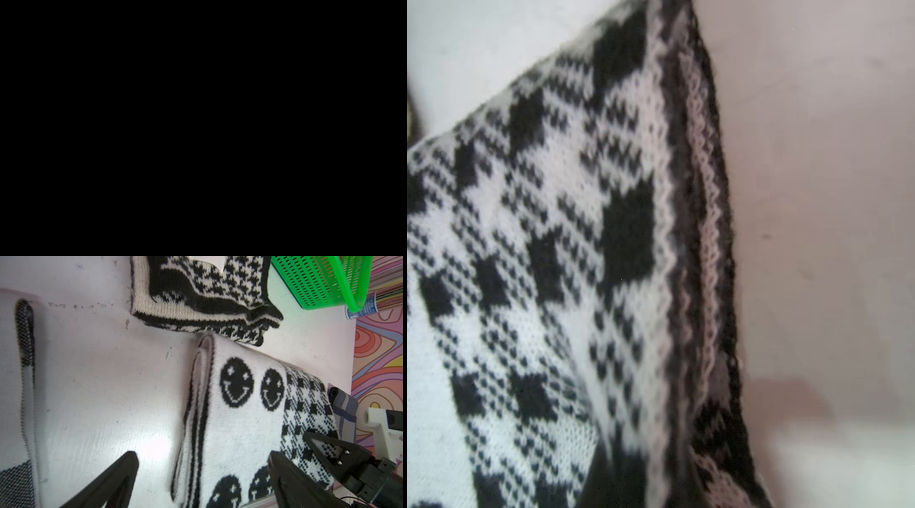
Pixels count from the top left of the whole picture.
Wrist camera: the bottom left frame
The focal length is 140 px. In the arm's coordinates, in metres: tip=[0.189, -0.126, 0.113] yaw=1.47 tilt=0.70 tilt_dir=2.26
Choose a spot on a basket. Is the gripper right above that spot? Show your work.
Basket: pixel (316, 279)
Where the gripper would land: (161, 421)
Error right in the picture ≈ 0.282 m
Error up in the picture ≈ 0.233 m
Picture right, in the arm's axes = (cos(yaw), sin(yaw)) = (cos(1.47), sin(1.47)) = (0.101, 0.995)
Picture up, in the arm's axes = (-sin(yaw), cos(yaw)) = (-0.995, 0.101)
Move = error right × picture right + error up × picture up = 0.282 × (0.101, 0.995) + 0.233 × (-0.995, 0.101) = (-0.203, 0.304) m
Target = tip + move = (0.189, -0.126) + (-0.203, 0.304) = (-0.014, 0.178) m
Length of the move = √((-0.203)² + 0.304²) = 0.366 m
Lined up (within 0.02 m)? 0.366 ≥ 0.02, so no
